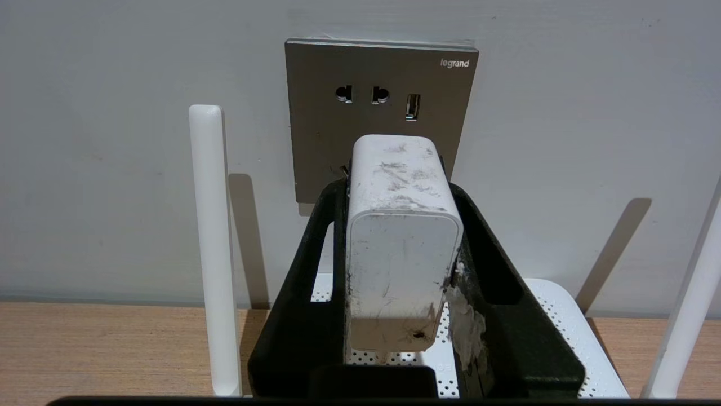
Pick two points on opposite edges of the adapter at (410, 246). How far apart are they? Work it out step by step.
True span ~ 3.1 cm
Endpoints: (346, 244), (459, 248)
Span in the image = sqrt((459 - 346)**2 + (248 - 244)**2) = 113 px
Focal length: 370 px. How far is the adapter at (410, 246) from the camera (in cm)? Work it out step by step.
Distance from the camera = focal length * true span / span in the image = 370 * 3.1 / 113 = 10.2 cm
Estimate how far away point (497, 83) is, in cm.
17.6
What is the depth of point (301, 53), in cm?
15.9
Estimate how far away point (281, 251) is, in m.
0.240
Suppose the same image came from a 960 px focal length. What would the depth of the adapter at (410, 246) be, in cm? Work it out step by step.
Distance from the camera = focal length * true span / span in the image = 960 * 3.1 / 113 = 26.3 cm
